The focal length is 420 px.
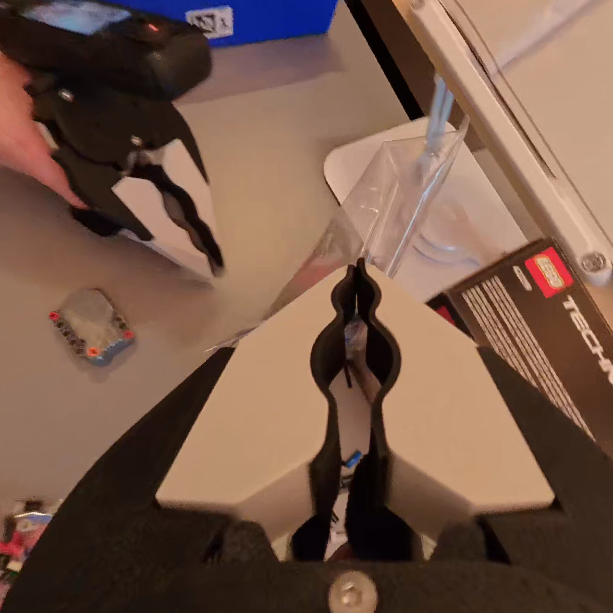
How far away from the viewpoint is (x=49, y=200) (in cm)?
37.0

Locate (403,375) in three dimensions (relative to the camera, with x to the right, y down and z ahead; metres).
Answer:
(0.021, 0.014, 0.086)

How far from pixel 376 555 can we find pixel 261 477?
304mm

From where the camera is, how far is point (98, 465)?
0.074 meters

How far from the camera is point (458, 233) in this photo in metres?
0.401

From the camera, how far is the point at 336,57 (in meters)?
0.454

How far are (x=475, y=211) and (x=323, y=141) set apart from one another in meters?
0.172

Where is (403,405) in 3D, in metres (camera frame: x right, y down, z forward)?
(0.019, 0.019, 0.078)

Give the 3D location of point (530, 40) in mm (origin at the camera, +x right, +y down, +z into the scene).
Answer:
(129, -151, 223)

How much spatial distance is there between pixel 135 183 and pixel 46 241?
0.389 feet

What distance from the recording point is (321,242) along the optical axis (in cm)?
40.1

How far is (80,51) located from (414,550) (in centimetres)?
37.2

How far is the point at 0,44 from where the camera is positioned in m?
0.244

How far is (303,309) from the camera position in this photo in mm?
107

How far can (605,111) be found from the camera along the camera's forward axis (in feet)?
0.700

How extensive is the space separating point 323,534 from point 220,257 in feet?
0.764

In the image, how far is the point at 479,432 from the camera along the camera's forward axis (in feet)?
0.235
